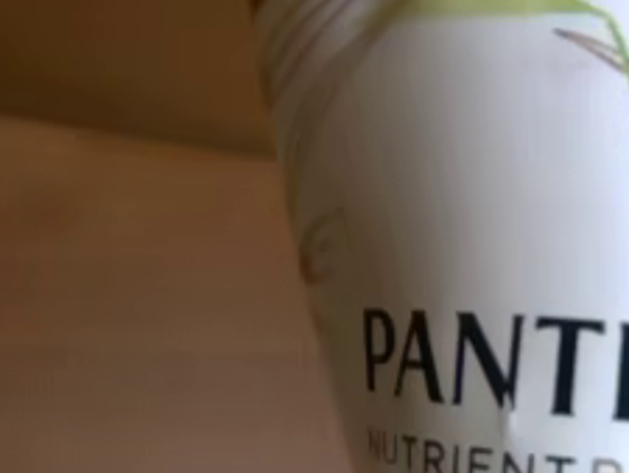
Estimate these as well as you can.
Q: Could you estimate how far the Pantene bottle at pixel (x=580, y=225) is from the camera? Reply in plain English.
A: The distance between the lens and the Pantene bottle at pixel (x=580, y=225) is 5.3 cm.
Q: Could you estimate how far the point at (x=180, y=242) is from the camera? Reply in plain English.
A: The distance between the lens and the point at (x=180, y=242) is 65.4 cm.
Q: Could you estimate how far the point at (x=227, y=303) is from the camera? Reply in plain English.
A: The distance between the lens and the point at (x=227, y=303) is 64.0 cm.
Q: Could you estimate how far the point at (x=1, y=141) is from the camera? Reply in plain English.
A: The distance between the lens and the point at (x=1, y=141) is 65.4 cm.
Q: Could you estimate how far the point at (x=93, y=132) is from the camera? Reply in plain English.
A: The distance between the lens and the point at (x=93, y=132) is 68.0 cm.
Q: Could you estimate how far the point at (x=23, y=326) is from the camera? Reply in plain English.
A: The distance between the lens and the point at (x=23, y=326) is 59.1 cm.
